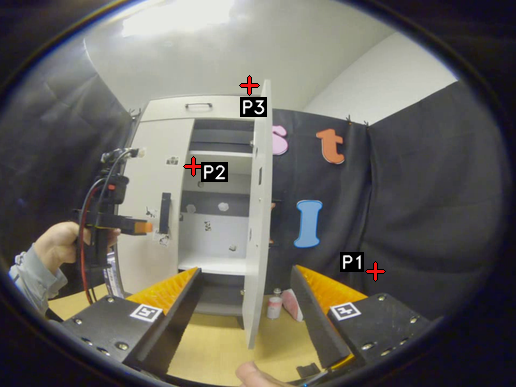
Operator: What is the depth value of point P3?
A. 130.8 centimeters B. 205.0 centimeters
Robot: B.
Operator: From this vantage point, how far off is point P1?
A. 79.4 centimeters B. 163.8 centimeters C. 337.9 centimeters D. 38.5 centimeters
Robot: A.
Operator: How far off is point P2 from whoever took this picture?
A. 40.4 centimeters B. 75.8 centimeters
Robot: B.
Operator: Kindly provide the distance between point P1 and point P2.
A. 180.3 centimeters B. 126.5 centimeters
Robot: B.
